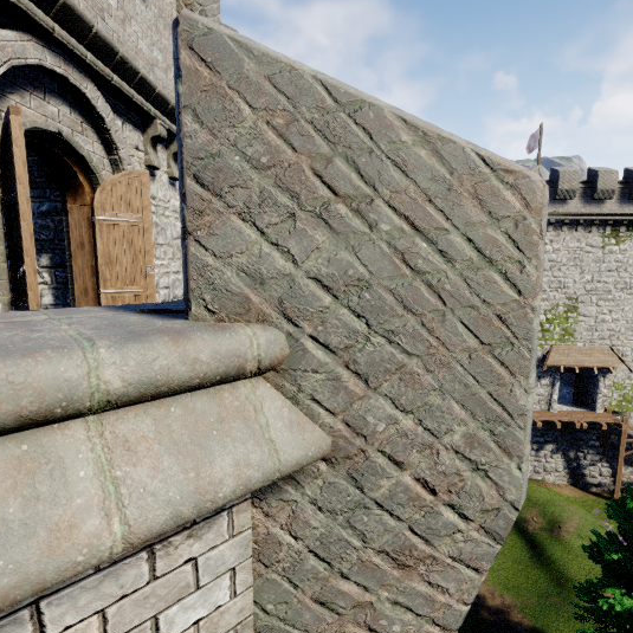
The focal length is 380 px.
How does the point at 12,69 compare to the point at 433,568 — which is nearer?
the point at 433,568

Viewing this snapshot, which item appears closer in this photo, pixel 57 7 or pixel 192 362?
pixel 192 362

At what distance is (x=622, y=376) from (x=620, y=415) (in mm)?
3149

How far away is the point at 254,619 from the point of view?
1.47m

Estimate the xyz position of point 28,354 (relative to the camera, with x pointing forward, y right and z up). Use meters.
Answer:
(0.89, -0.65, -0.09)

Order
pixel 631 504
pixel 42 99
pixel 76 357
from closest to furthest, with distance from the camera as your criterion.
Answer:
pixel 76 357 → pixel 42 99 → pixel 631 504

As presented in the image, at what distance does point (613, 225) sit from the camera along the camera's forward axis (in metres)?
25.8

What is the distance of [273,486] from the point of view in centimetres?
139

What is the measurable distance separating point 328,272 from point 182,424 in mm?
647

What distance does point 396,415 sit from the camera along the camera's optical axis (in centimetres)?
133

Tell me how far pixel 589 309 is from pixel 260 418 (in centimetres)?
3234

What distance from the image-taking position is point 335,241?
1.26m

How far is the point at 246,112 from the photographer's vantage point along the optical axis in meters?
1.22

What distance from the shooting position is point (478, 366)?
1289 millimetres

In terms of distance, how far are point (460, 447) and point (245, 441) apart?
75 centimetres

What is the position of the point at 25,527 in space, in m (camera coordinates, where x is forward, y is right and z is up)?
(0.82, -0.61, -0.44)

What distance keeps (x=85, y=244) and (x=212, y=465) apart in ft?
20.6

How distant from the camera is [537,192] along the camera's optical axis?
1.21 m

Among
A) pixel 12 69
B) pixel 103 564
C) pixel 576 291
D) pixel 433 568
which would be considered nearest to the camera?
pixel 103 564

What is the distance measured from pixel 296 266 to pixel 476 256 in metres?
0.60

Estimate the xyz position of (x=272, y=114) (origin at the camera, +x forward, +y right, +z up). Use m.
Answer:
(1.22, -0.14, 0.65)

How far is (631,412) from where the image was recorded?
27.6m

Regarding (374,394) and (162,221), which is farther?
(162,221)
